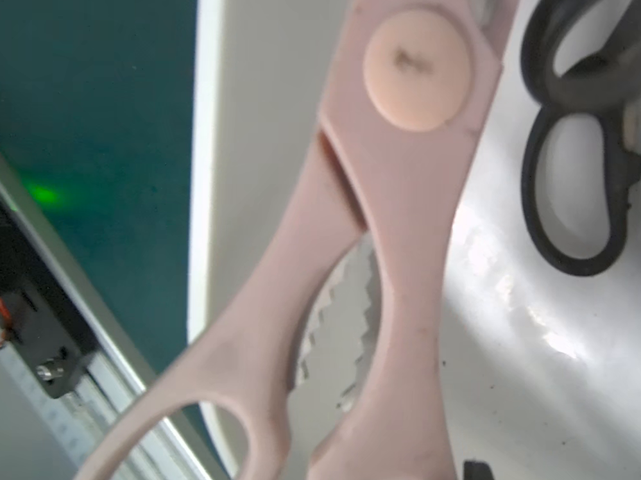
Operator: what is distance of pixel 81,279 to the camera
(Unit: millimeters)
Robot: Estimated at 269 mm.
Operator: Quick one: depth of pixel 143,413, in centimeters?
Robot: The camera is 8.0 cm from pixel 143,413.
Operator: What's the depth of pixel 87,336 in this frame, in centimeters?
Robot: 27.2 cm from the camera.
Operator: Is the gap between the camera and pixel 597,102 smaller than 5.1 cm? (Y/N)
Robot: N.
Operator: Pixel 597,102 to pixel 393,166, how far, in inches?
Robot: My estimate is 2.8 in.
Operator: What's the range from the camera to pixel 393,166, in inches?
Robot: Somewhere near 2.5 in.
